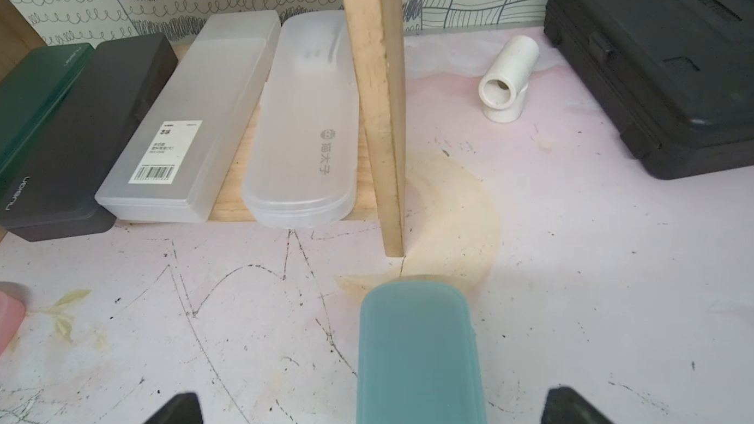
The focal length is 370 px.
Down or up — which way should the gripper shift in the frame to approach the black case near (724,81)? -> up
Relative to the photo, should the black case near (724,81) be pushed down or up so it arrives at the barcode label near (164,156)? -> down
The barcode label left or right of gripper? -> left
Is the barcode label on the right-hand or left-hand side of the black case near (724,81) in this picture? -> left
